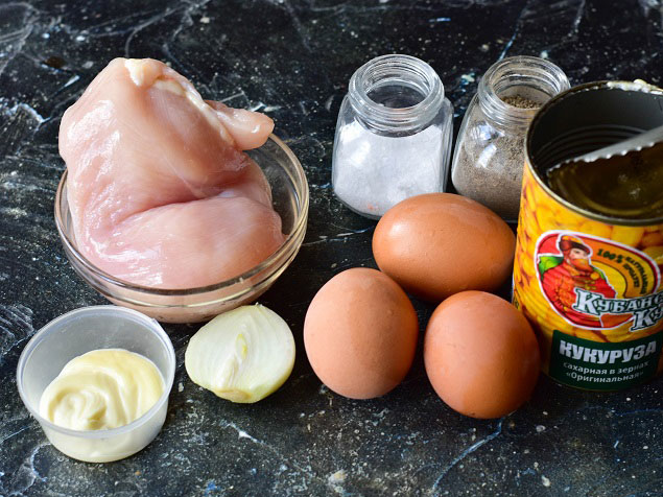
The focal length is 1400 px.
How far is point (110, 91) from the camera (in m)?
0.571
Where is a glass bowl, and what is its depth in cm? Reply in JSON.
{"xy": [220, 291], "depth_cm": 56.1}
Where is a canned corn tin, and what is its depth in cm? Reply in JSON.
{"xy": [614, 253], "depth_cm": 49.6}
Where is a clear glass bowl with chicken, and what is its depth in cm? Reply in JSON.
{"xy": [174, 194], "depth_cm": 58.0}
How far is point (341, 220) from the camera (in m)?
0.624
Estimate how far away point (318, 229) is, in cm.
62.2
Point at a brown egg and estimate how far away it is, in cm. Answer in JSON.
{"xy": [443, 245], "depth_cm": 55.4}
